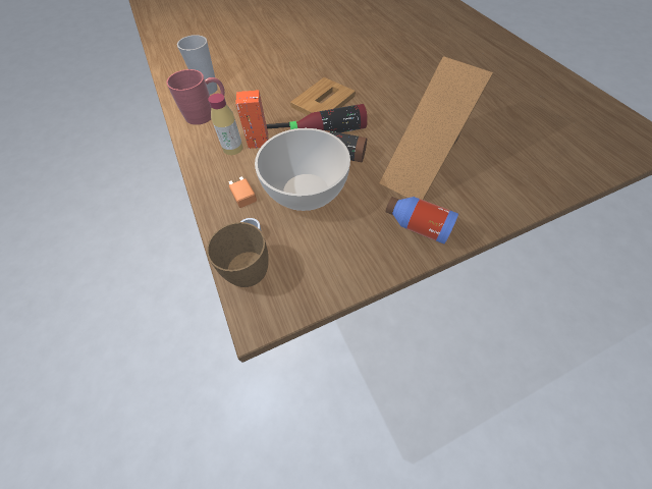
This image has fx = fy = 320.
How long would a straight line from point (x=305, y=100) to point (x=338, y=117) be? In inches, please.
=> ~5.4 inches
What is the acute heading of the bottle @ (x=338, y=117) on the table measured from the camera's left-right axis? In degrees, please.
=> ~14 degrees
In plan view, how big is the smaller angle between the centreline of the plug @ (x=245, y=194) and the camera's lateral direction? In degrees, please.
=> ~61 degrees
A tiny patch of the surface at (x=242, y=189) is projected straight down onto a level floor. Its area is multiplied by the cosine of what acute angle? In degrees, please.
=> ~0 degrees
